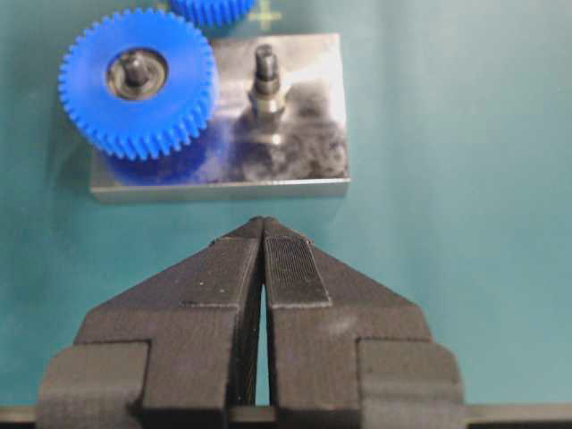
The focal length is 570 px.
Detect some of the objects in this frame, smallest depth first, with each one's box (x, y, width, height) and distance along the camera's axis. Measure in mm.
1. blue plastic gear: [59, 9, 160, 151]; 276 mm
2. metal base plate: [90, 34, 260, 169]; 315 mm

